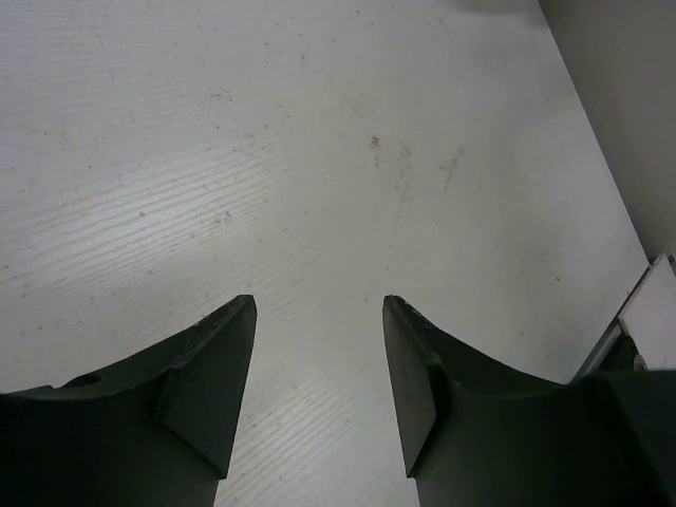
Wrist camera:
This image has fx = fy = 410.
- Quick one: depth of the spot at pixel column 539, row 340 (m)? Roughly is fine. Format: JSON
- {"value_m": 0.37}
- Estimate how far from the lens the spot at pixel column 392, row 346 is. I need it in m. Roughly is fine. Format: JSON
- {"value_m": 0.13}
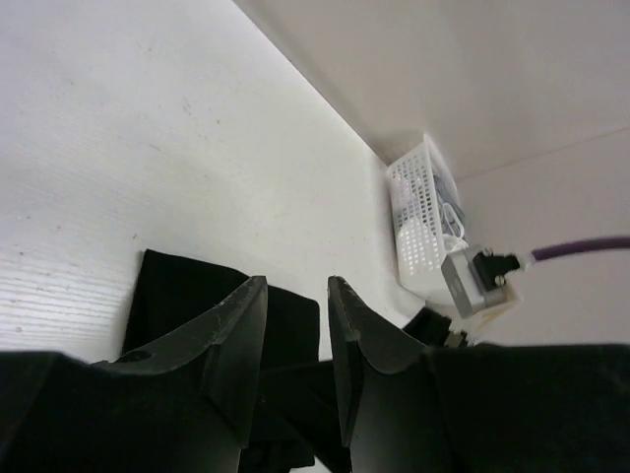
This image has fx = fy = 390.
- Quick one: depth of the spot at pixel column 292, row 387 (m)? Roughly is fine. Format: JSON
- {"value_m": 0.22}
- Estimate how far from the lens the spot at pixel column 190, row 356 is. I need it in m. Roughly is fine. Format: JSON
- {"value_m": 0.07}
